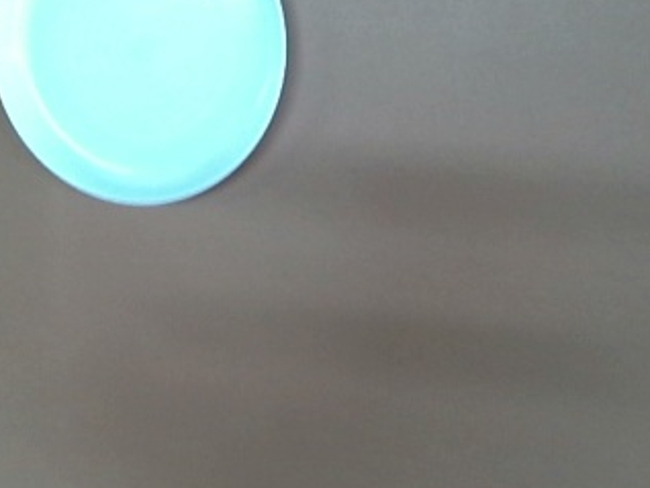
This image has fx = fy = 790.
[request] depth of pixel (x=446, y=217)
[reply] Looks like 472 mm.
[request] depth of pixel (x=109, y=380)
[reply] Looks like 532 mm.
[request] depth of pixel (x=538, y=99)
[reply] Looks like 449 mm.
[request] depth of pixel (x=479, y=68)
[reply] Looks like 449 mm.
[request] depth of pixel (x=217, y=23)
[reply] Looks like 458 mm.
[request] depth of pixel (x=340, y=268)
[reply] Looks like 488 mm.
